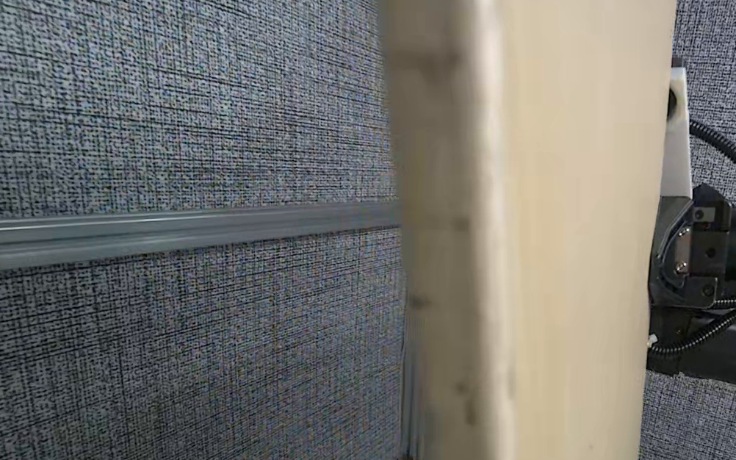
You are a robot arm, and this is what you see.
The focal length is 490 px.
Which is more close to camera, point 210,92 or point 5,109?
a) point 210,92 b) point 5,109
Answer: b) point 5,109
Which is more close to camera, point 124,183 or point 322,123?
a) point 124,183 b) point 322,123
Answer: a) point 124,183
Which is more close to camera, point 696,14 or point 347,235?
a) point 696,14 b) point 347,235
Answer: a) point 696,14
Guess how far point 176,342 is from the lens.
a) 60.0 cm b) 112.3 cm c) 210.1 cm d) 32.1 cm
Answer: a) 60.0 cm
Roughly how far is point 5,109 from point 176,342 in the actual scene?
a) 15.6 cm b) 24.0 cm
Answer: b) 24.0 cm
